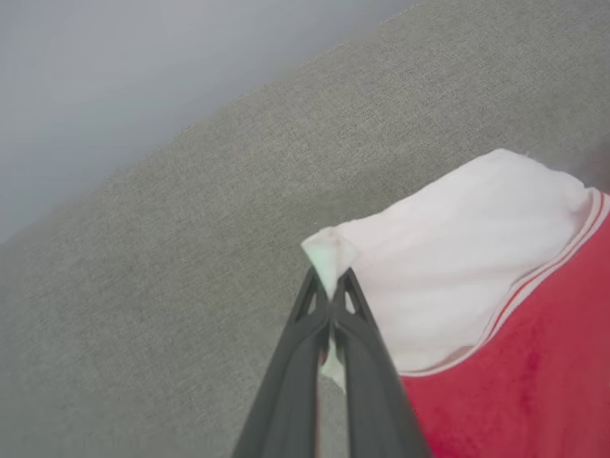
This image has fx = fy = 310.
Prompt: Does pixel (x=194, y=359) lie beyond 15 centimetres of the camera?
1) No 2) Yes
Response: 2)

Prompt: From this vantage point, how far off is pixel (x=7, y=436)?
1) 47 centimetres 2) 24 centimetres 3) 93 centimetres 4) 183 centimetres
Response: 2)

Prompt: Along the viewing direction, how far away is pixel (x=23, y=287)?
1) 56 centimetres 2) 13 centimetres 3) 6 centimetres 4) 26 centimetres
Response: 4)

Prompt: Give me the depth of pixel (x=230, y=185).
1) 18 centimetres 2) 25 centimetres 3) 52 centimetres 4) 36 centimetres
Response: 2)

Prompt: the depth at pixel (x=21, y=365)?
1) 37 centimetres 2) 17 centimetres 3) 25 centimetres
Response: 3)

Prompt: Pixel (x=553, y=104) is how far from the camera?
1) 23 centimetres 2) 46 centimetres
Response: 1)

